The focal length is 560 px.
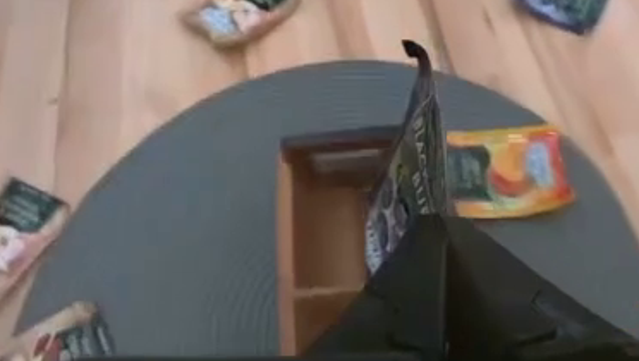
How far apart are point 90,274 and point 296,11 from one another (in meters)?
0.24

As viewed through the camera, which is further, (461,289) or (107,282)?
(107,282)

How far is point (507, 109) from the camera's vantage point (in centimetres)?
36.8

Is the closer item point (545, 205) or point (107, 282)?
point (545, 205)

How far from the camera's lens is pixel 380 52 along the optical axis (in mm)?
406

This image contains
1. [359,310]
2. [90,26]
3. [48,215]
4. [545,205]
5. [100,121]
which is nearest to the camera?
[359,310]

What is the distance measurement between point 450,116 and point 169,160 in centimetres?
19.2

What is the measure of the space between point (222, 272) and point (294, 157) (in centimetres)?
8.6

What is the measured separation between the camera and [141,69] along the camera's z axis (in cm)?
42.6

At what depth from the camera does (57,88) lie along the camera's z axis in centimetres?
42.9

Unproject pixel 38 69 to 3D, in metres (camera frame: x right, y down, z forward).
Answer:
(-0.209, -0.084, 0.440)

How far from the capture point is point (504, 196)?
13.21 inches

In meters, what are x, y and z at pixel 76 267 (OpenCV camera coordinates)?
(-0.146, 0.052, 0.361)

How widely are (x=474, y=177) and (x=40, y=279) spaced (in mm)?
273

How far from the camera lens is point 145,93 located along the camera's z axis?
0.42 metres

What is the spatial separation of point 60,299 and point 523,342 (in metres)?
0.34

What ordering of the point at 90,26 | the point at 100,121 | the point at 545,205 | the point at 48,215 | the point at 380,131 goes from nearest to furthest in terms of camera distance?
the point at 380,131 < the point at 545,205 < the point at 48,215 < the point at 100,121 < the point at 90,26

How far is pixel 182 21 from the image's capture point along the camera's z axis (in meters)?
0.44

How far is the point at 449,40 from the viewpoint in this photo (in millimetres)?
404

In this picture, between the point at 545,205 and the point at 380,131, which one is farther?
the point at 545,205

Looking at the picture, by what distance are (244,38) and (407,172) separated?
321mm

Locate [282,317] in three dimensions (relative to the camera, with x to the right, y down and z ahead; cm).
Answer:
(-1.7, 6.7, 28.3)

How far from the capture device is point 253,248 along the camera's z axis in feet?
1.15
